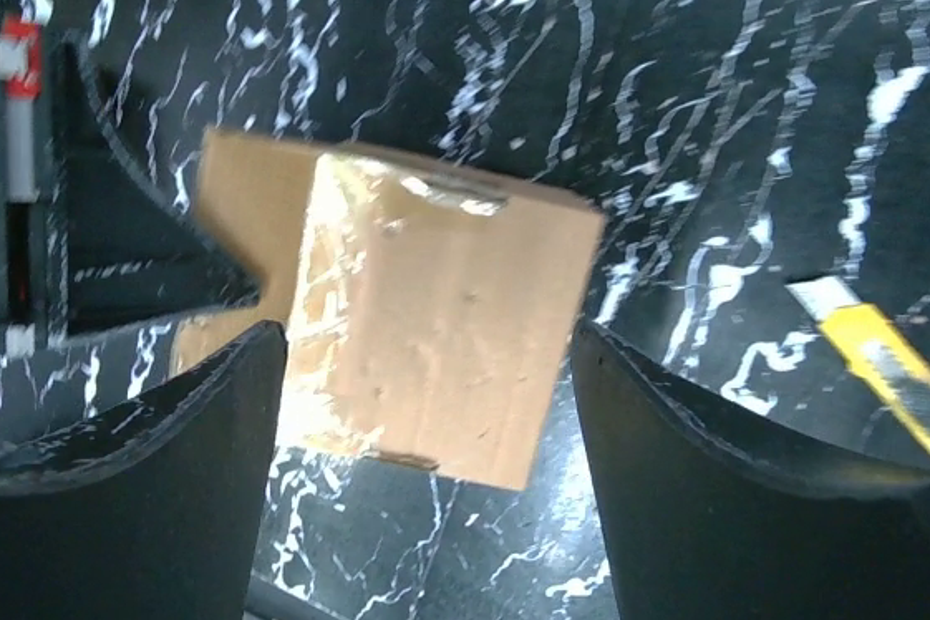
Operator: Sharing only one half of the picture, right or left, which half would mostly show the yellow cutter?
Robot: right
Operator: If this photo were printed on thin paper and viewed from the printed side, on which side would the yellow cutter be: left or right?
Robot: right
